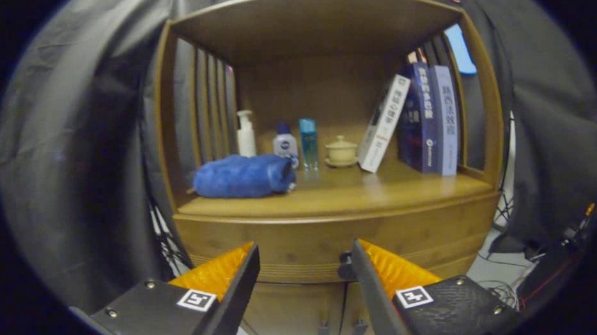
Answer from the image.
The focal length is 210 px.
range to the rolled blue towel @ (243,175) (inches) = 12.9
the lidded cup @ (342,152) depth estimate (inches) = 19.4
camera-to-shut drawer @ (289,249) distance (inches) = 10.7
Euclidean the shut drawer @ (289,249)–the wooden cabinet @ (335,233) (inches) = 2.7
